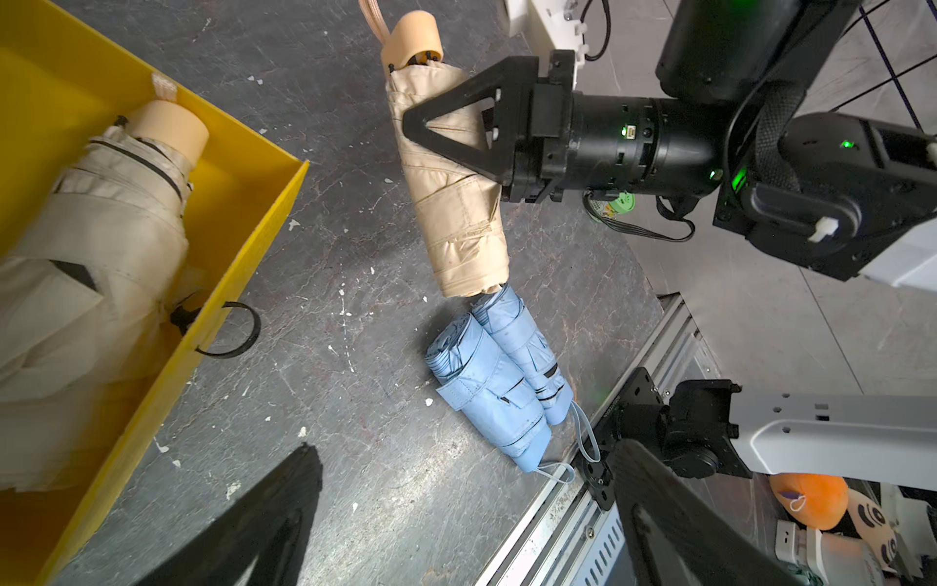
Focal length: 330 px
(1) What is the longest dimension of the blue stowed umbrella near (486, 389)?
a) 6 cm
b) 3 cm
c) 16 cm
d) 10 cm
Solution: c
(2) between the blue stowed umbrella near (486, 389) and the yellow drawer which is further from camera
a) the yellow drawer
b) the blue stowed umbrella
Solution: b
(3) In the real world, how wide is the blue stowed umbrella near (486, 389)?
a) 7 cm
b) 14 cm
Solution: a
(4) Estimate how far the yellow drawer near (252, 167) lies from the blue stowed umbrella near (486, 389) in the physical scene.
a) 25 cm
b) 18 cm
Solution: a
